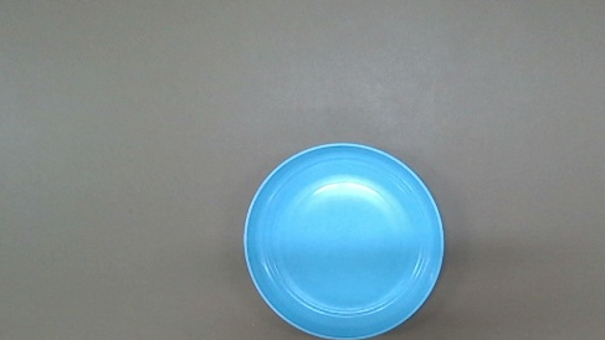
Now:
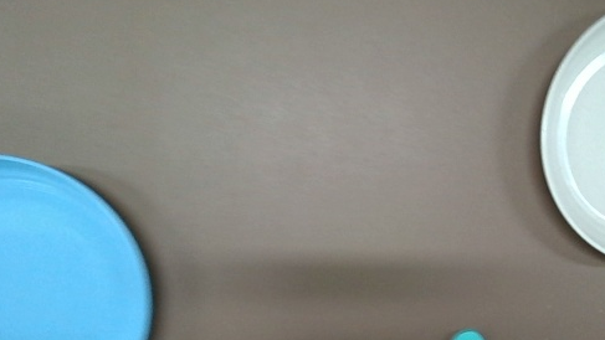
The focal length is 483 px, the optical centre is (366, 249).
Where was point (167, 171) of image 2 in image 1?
[445, 145]
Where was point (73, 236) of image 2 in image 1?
[382, 197]
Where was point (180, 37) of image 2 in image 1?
[454, 45]
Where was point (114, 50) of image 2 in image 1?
[406, 59]
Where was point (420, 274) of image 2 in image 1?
out of view
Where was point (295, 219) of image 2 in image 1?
[539, 174]
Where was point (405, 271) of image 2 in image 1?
out of view
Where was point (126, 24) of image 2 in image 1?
[414, 39]
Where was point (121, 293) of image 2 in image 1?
[417, 236]
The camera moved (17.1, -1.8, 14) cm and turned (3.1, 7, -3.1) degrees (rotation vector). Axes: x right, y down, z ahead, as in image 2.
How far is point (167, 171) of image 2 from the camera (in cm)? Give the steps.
In image 1: (445, 145)
Lens distortion: small
Without the rotation = (445, 145) rotated by (-3.1, -7, 3.1) degrees = (390, 176)
Disparity in x = 390 − 167 = 223 px
Pixels from centre = 390 − 366 = 24 px
Depth = (focal length × move right − pixels from centre × move ahead) ÷ disparity = (483 × 17.1 − 24 × 14) ÷ 223 = (8259.3 − 336) ÷ 223 = 7923.3 ÷ 223 = 35.5 cm
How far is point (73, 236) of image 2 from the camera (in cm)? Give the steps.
In image 1: (382, 197)
Lens distortion: small
Without the rotation = (382, 197) rotated by (-3.1, -7, 3.1) degrees = (325, 223)
Disparity in x = 325 − 73 = 252 px
Pixels from centre = 325 − 366 = -41 px
Depth = (focal length × move right − pixels from centre × move ahead) ÷ disparity = (483 × 17.1 − (-41) × 14) ÷ 252 = (8259.3 − (-574)) ÷ 252 = 8833.3 ÷ 252 = 35.1 cm
